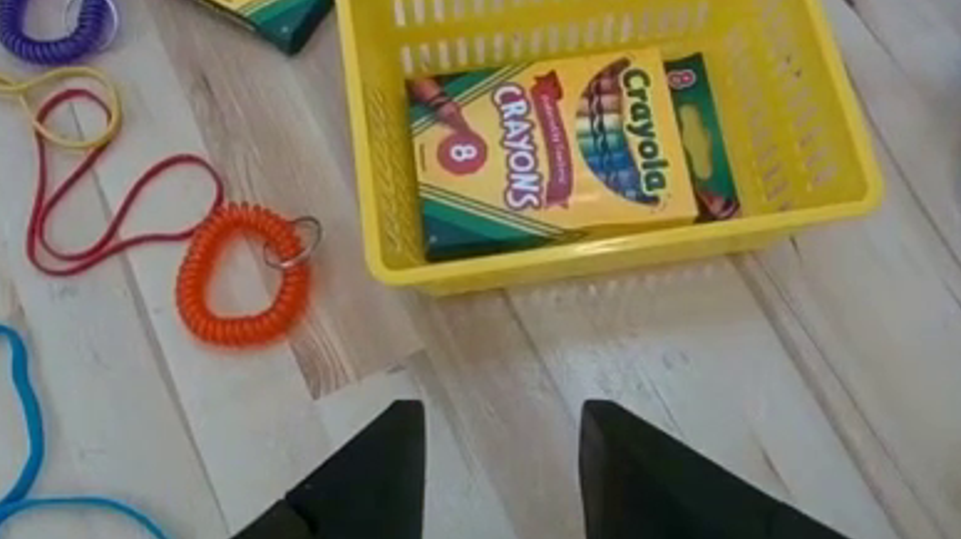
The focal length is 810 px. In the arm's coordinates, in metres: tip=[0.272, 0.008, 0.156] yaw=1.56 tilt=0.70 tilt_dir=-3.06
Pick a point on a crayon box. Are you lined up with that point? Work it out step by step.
Crayon box: at (569, 127)
Going straight down, the gripper lands at: (496, 519)
Error right in the picture ≈ 0.030 m
Error up in the picture ≈ 0.137 m
Picture right, in the arm's axes = (cos(yaw), sin(yaw)) = (cos(1.56), sin(1.56)) = (0.011, 1.000)
Picture up, in the arm's axes = (-sin(yaw), cos(yaw)) = (-1.000, 0.011)
Move = error right * picture right + error up * picture up = 0.030 * (0.011, 1.000) + 0.137 * (-1.000, 0.011) = (-0.137, 0.032) m
Target = tip + move = (0.272, 0.008) + (-0.137, 0.032) = (0.135, 0.040) m
Length of the move = sqrt((-0.137)^2 + 0.032^2) = 0.141 m
Lined up (within 0.02 m)? 0.141 >= 0.02, so no
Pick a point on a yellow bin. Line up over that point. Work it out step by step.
Yellow bin: at (373, 45)
Going straight down, the gripper lands at: (496, 519)
Error right in the picture ≈ -0.040 m
Error up in the picture ≈ 0.158 m
Picture right, in the arm's axes = (cos(yaw), sin(yaw)) = (cos(1.56), sin(1.56)) = (0.011, 1.000)
Picture up, in the arm's axes = (-sin(yaw), cos(yaw)) = (-1.000, 0.011)
Move = error right * picture right + error up * picture up = -0.040 * (0.011, 1.000) + 0.158 * (-1.000, 0.011) = (-0.158, -0.038) m
Target = tip + move = (0.272, 0.008) + (-0.158, -0.038) = (0.114, -0.030) m
Length of the move = sqrt((-0.158)^2 + (-0.038)^2) = 0.163 m
Already lined up (within 0.02 m)? 0.163 >= 0.02, so no
